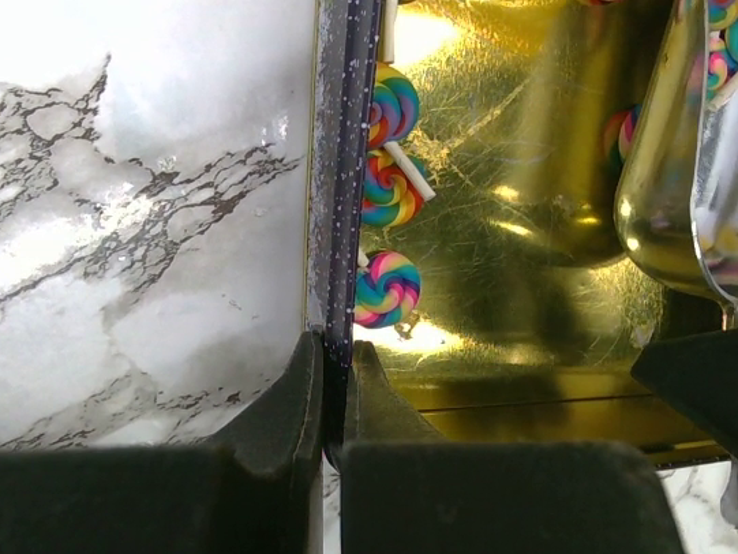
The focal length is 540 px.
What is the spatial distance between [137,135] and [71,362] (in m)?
0.069

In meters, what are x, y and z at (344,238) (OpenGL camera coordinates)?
(-0.005, 0.008, -0.115)

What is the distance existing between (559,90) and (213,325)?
0.450 feet

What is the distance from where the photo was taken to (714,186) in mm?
179

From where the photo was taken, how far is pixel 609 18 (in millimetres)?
178

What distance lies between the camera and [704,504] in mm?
243

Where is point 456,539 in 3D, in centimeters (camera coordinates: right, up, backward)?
(0.5, -1.5, -2.9)

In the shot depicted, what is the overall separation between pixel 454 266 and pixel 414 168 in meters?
0.038

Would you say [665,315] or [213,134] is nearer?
[213,134]

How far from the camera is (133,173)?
6.02 inches

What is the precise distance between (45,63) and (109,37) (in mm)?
18

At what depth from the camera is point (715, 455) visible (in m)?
0.181

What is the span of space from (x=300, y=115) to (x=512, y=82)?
0.070 metres

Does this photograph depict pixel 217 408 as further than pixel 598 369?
No

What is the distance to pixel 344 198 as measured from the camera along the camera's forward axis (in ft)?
0.374

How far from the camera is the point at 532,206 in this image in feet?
0.603

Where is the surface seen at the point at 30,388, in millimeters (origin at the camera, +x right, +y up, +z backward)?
(-99, -32, -155)

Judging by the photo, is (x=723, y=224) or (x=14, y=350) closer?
(x=14, y=350)

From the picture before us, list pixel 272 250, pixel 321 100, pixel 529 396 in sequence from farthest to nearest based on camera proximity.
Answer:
pixel 529 396 → pixel 272 250 → pixel 321 100

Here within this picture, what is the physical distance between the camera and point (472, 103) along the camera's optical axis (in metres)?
0.171

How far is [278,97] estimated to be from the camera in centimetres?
16.1

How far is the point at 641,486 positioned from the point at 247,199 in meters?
0.146

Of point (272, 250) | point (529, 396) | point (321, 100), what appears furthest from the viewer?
point (529, 396)
